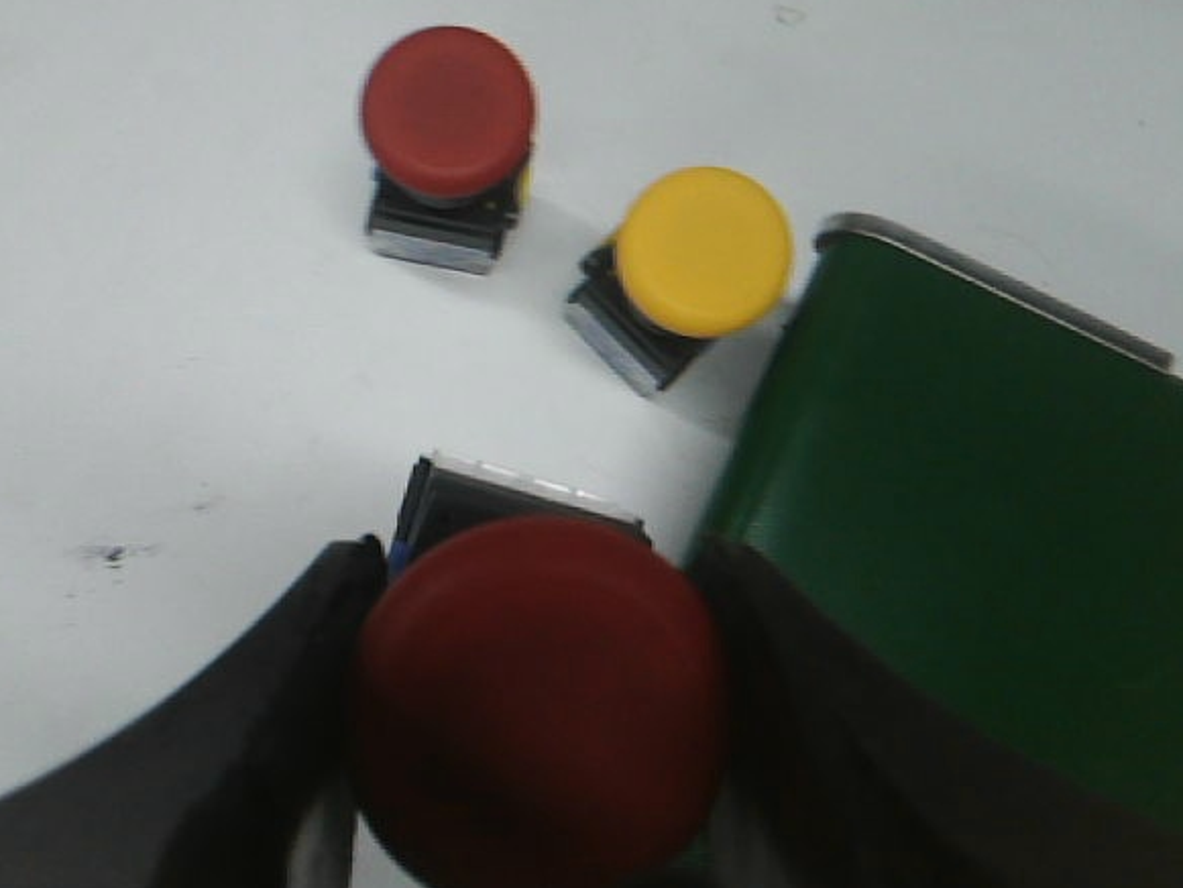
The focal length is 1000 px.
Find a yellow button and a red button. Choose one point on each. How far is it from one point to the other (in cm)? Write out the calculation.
Yellow button: pixel (705, 243), depth ≈ 21.7 cm
Red button: pixel (446, 92), depth ≈ 21.7 cm
Difference in the image plane ≈ 6.5 cm
Depth difference = 21.7 - 21.7 = 0.0 cm
Distance = √(difference in the image plane² + depth difference²) = √(6.5² + 0.0²) = 6.5 cm
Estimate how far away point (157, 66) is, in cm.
29.0
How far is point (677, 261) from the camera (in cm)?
21.6
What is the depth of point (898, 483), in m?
0.218
